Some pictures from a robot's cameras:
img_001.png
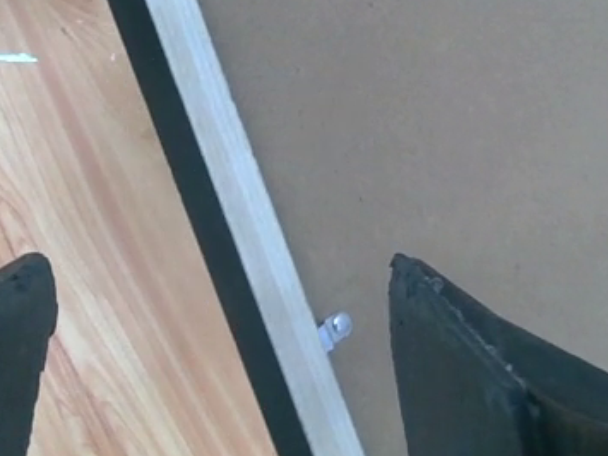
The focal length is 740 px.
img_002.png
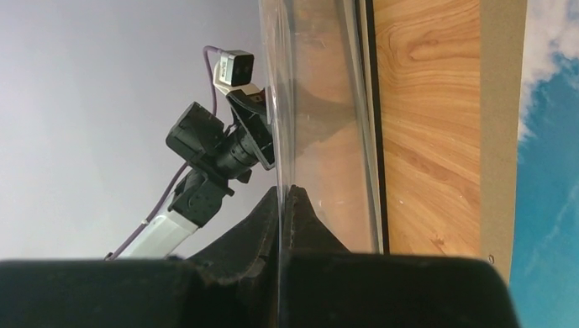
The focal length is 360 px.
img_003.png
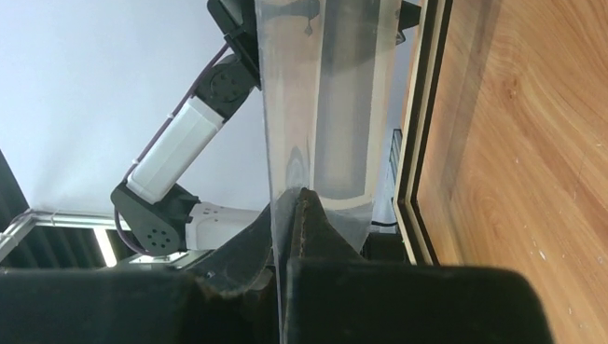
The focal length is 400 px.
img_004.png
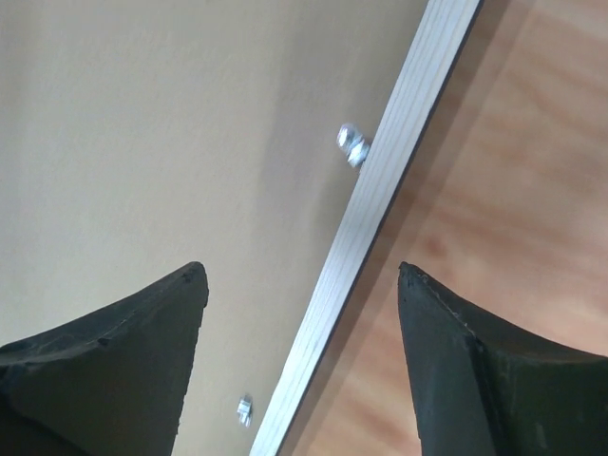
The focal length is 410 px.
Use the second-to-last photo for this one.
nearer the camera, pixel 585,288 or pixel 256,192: Pixel 585,288
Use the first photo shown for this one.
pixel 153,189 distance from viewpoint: 37.8 centimetres
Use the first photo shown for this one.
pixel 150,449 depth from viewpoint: 39.6 centimetres
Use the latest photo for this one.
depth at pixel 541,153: 14.9 centimetres
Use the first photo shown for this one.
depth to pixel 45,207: 37.5 centimetres
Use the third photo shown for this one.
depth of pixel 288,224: 10.6 centimetres
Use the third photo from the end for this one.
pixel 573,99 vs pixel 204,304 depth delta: 9.9 centimetres
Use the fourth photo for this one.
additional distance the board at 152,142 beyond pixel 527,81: 7.5 centimetres
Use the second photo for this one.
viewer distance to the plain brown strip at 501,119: 19.2 centimetres
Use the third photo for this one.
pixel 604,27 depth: 19.4 centimetres
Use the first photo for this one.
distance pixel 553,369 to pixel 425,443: 3.5 centimetres
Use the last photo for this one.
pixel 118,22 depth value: 20.1 centimetres
